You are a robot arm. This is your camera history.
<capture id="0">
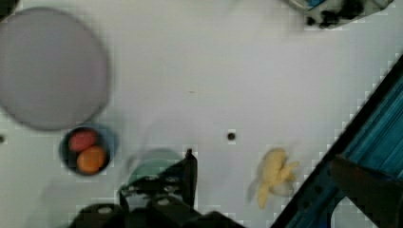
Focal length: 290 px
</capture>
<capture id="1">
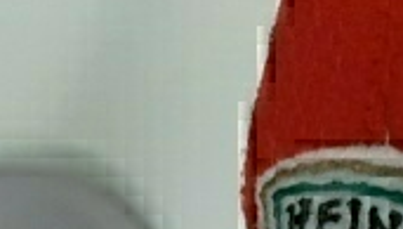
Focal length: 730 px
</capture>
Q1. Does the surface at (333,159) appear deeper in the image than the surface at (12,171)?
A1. no

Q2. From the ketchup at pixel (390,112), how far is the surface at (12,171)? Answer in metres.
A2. 0.410 m

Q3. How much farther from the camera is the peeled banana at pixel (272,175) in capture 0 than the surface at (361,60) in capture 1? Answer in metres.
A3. 0.389 m

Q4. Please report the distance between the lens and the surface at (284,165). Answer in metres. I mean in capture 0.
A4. 0.528 m

